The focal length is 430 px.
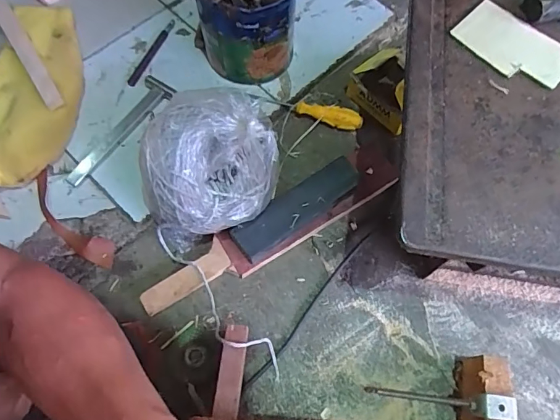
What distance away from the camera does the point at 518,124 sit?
419 millimetres

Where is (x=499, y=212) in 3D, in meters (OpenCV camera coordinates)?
(0.198, 0.002, 0.381)

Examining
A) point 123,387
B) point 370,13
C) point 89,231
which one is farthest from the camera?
point 370,13

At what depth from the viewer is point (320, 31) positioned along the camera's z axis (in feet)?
2.541

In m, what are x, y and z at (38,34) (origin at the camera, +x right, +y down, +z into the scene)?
(-0.381, -0.278, 0.692)

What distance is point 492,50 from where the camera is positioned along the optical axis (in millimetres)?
452

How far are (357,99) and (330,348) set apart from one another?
39.9 cm

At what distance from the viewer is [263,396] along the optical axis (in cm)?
54.0

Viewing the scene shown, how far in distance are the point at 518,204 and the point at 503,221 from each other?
0.024 meters

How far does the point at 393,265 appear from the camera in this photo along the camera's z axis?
605mm

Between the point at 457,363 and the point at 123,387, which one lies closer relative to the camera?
the point at 123,387

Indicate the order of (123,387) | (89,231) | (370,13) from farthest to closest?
(370,13) > (89,231) > (123,387)

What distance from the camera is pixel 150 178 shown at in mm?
511

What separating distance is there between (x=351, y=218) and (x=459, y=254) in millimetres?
273

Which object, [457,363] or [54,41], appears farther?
[54,41]

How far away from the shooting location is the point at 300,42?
0.748 metres

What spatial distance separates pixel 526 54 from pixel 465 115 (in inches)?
4.31

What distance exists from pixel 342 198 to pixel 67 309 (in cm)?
38.4

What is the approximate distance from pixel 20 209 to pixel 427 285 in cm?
58.0

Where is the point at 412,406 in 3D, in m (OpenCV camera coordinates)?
(0.168, 0.247, 0.537)

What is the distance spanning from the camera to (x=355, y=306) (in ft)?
1.920

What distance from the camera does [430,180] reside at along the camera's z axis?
0.390 meters

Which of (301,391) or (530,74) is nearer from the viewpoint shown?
(530,74)
